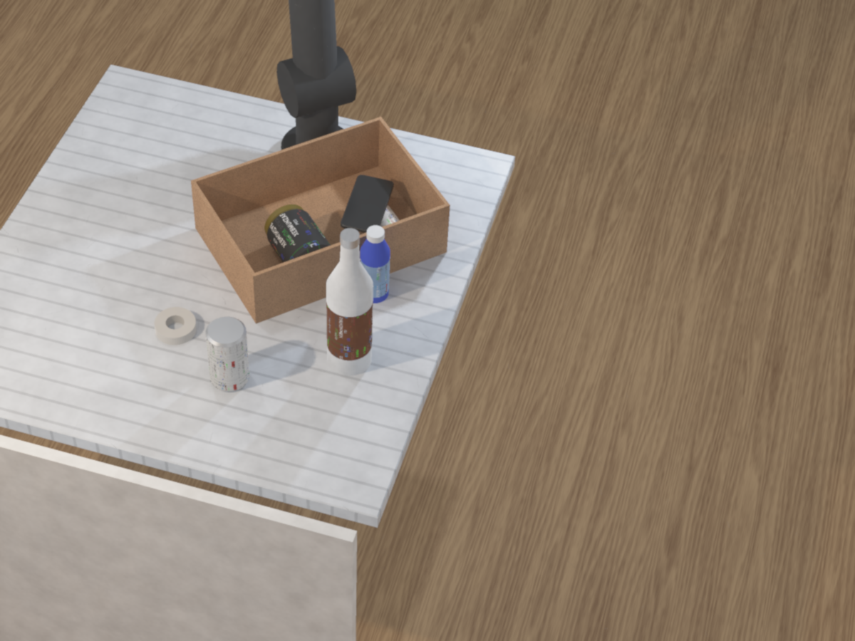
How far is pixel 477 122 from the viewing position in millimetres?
4348

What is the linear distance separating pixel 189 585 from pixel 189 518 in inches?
7.52

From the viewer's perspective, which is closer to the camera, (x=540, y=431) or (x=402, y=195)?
(x=402, y=195)

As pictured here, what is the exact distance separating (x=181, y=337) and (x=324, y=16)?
609 mm

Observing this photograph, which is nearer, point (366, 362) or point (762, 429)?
point (366, 362)

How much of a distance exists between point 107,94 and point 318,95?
518mm

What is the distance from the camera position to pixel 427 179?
2.877m

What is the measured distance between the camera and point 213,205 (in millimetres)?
2915

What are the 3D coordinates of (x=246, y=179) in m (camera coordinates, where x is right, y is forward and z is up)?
(-0.327, 2.911, 0.255)

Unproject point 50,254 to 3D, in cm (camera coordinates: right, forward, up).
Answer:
(-67.3, 288.5, 11.8)

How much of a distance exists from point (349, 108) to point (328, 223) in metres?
1.460

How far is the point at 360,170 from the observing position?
304.8 centimetres

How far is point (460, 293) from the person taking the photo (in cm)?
286.1

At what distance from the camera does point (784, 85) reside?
4.502 meters

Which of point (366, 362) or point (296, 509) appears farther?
point (296, 509)

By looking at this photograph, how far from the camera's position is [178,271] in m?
2.871

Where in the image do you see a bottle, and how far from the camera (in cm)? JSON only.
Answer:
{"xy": [377, 262], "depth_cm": 276.0}

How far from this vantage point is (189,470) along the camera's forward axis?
2.597 metres
